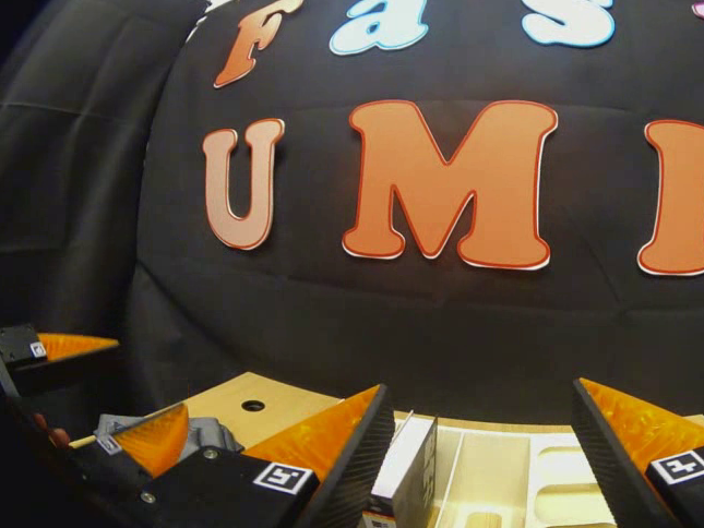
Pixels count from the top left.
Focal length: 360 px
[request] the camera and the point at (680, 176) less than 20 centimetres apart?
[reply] Nope
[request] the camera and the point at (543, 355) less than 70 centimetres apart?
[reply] Yep
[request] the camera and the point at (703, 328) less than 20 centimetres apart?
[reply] Nope
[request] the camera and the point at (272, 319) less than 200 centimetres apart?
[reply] Yep
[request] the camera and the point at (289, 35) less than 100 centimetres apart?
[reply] Yep
